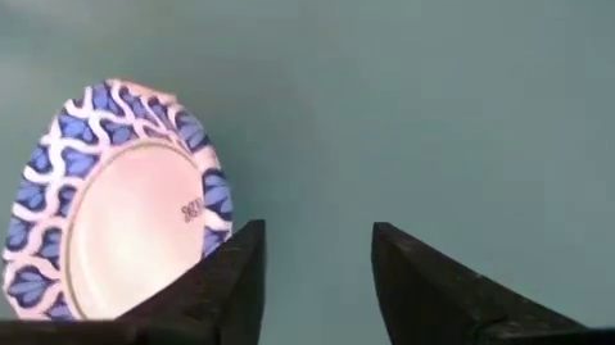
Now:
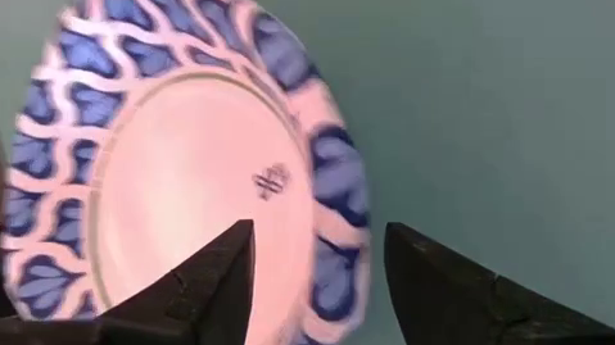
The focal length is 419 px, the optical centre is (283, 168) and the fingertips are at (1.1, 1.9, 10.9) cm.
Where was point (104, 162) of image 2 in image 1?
[80, 201]
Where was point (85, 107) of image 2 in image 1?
[71, 163]
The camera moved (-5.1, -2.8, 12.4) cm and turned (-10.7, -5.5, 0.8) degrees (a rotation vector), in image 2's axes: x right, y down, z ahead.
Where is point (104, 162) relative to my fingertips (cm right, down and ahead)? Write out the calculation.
In image 1: (80, 201)
Lens distortion: small
Corrected for the turn = (80, 201) rotated by (10.7, 5.5, -0.8) degrees = (127, 125)
Shift in y = 125 - 162 = -37 px
Pixels from centre = 125 - 168 = -43 px
Depth = (focal length * move down - pixels from centre * move ahead) / shift = (419 * (-2.8) - (-43) * 12.4) / (-37) = (-1173.2 - (-533.2)) / (-37) = -640 / (-37) = 17.3 cm
Right of the camera = (x - centre x) * depth / focal length = (104 - 283) * 17.3 / 419 = -7.4 cm
Down from the camera = (y - centre y) * depth / focal length = (162 - 168) * 17.3 / 419 = -0.2 cm
From the fingertips = (right, down, depth) - fingertips = (-7.4, -0.2, 17.3) - (1.1, 1.9, 10.9) = (-8.5, -2.1, 6.4) cm
If I closed now, would that point be between the fingertips? no
